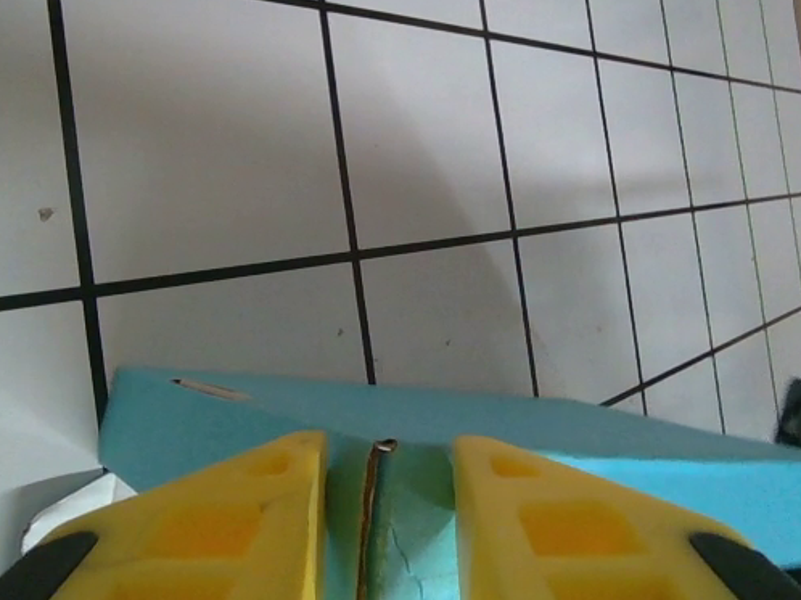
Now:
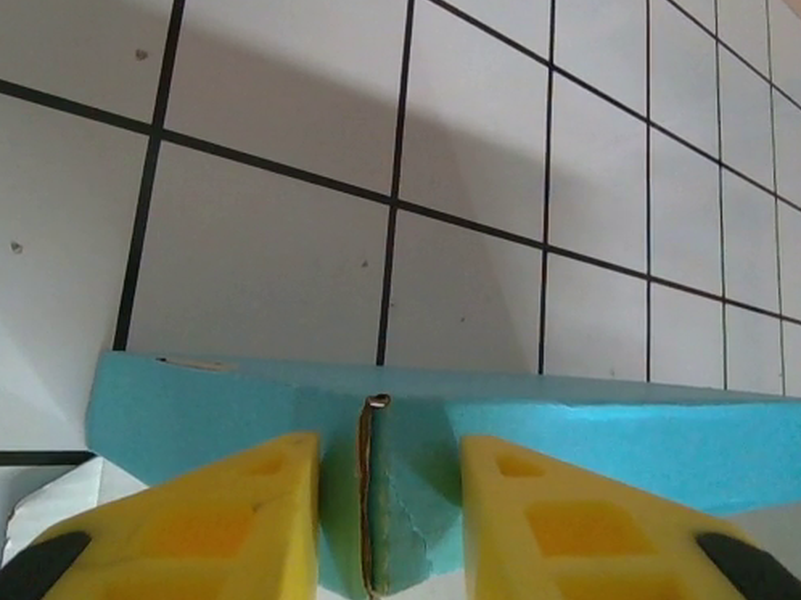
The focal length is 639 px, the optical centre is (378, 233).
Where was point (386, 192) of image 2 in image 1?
[345, 248]
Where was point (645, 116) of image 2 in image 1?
[591, 49]
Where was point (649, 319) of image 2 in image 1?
[624, 260]
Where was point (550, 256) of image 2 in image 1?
[522, 242]
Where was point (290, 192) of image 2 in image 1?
[247, 292]
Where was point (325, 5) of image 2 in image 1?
[233, 69]
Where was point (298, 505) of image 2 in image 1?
on the gripper
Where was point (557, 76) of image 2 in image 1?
[494, 44]
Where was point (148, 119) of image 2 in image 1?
[78, 281]
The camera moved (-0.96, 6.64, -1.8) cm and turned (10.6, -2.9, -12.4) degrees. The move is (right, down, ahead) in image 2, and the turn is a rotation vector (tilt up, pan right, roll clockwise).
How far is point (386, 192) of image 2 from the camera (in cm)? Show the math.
Match in image 1: (345, 248)
Lens distortion: small
Without the rotation = (345, 248) rotated by (-10.6, 2.9, 12.4) degrees = (361, 363)
Shift in y = 363 - 192 = 171 px
Pixels from centre = 363 - 233 = 130 px
Depth = (focal length * move down - pixels from centre * move ahead) / shift = (639 * 6.64 - 130 * (-1.8)) / 171 = (4242.96 - (-234)) / 171 = 4476.96 / 171 = 26.2 cm
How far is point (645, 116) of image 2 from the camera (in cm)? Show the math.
Match in image 1: (591, 49)
Lens distortion: small
Without the rotation = (591, 49) rotated by (-10.6, 2.9, 12.4) degrees = (643, 221)
Shift in y = 221 - 116 = 105 px
Pixels from centre = 221 - 233 = -12 px
Depth = (focal length * move down - pixels from centre * move ahead) / shift = (639 * 6.64 - (-12) * (-1.8)) / 105 = (4242.96 - 21.6) / 105 = 4221.36 / 105 = 40.2 cm
